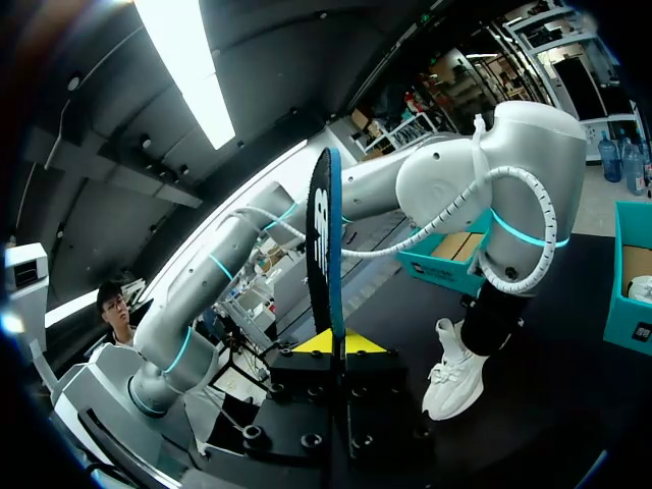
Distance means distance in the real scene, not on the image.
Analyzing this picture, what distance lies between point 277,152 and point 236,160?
0.981m

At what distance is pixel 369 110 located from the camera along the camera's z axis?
160.52 inches

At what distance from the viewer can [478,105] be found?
357.0cm

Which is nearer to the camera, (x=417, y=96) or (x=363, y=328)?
(x=363, y=328)

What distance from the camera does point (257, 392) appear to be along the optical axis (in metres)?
2.230

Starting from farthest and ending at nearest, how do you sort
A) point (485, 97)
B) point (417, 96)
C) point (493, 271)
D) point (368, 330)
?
point (485, 97)
point (417, 96)
point (368, 330)
point (493, 271)

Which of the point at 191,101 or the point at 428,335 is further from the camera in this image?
the point at 191,101

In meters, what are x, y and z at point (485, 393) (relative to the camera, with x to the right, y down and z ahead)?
(0.306, 0.301, 0.298)

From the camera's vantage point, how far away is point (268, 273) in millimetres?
4395

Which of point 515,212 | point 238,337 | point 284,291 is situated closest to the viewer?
point 515,212

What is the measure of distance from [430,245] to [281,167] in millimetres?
4529

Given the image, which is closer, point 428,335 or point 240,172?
point 428,335

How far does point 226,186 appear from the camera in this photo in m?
4.237

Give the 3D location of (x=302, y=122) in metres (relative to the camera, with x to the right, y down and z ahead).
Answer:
(-0.933, -3.132, 4.507)

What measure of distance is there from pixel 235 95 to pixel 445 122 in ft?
10.494

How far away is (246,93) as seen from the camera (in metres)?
2.484

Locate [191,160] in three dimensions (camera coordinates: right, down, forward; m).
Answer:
(-2.724, -1.654, 2.956)

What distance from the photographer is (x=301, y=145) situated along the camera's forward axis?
4.563 meters

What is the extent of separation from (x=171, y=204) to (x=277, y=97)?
3265 mm

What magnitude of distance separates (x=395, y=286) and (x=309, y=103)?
5.287 meters

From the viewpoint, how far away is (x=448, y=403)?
0.881ft

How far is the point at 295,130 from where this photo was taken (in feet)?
14.768

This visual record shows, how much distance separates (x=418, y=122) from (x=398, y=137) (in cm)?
64.4
